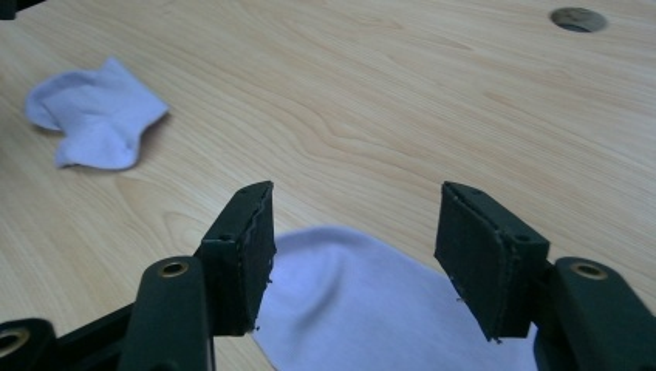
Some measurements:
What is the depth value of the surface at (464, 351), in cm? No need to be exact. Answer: Maybe 16 cm.
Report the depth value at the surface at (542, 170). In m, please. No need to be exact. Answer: Its depth is about 0.22 m.
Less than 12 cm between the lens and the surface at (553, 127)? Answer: no
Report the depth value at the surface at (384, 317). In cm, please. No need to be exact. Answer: It's roughly 17 cm from the lens.
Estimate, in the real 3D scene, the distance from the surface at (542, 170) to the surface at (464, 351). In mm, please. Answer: That's roughly 130 mm.
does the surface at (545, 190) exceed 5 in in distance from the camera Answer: yes
